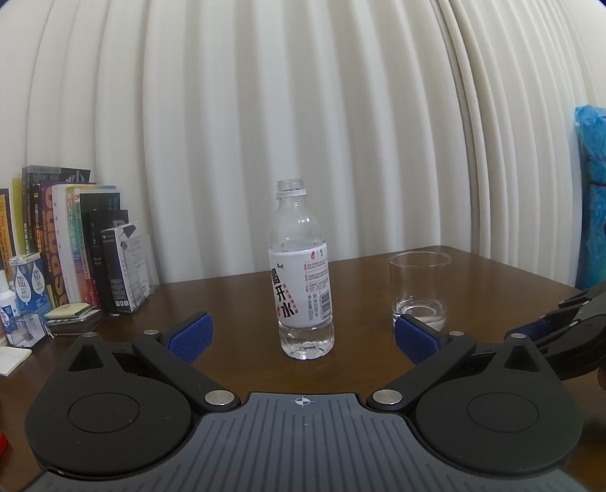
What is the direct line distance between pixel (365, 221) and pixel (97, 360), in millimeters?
~642 mm
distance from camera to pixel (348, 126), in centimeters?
~62.1 cm
